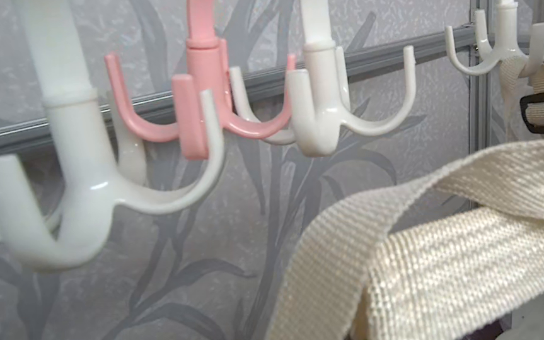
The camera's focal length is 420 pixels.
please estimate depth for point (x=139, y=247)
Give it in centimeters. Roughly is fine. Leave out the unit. 57
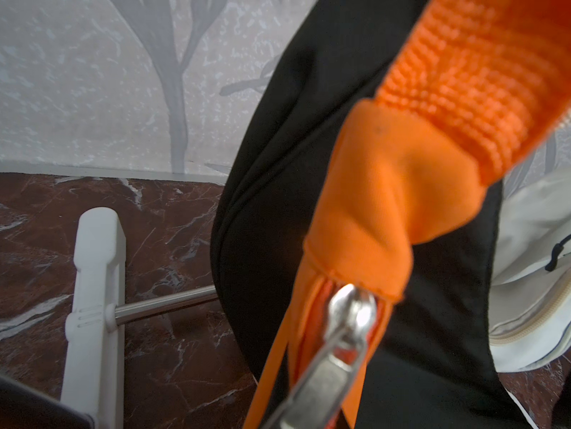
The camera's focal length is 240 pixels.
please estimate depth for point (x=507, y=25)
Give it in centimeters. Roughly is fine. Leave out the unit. 4
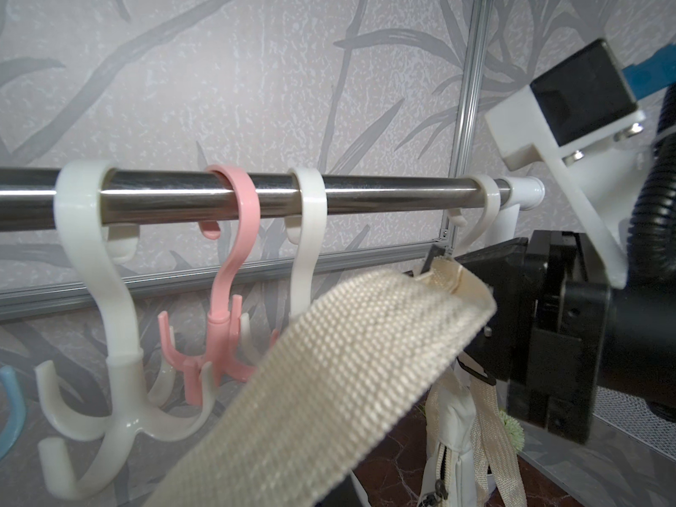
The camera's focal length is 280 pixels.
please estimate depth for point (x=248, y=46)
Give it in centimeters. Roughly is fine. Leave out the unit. 45
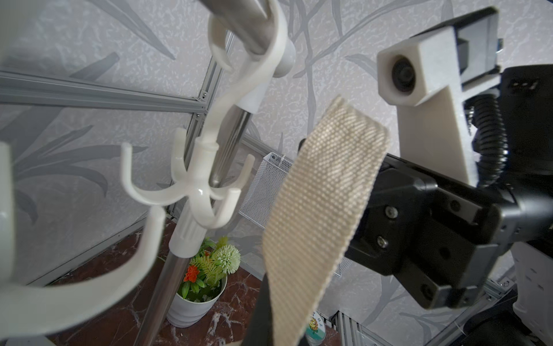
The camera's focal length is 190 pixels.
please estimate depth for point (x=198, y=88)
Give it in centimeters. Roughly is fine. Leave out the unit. 59
